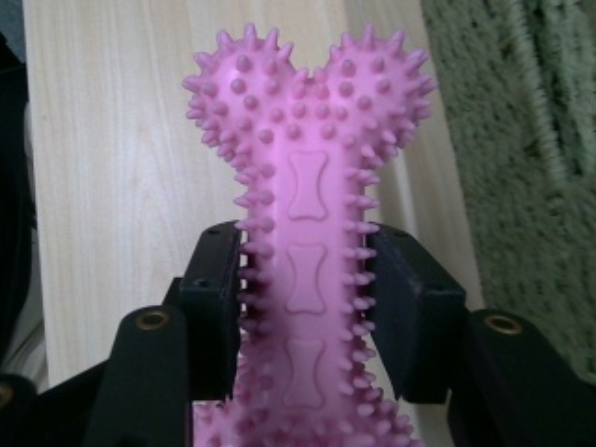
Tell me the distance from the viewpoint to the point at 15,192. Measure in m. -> 0.293 meters or so.
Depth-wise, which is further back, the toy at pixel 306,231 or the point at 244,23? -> The point at 244,23, it's more distant.
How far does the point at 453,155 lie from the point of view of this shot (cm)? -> About 22.5 centimeters.
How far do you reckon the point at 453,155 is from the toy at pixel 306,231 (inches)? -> The distance is about 6.8 inches.
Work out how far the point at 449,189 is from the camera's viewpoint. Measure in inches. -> 8.8 inches from the camera.
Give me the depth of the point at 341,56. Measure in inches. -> Close to 3.2 inches.
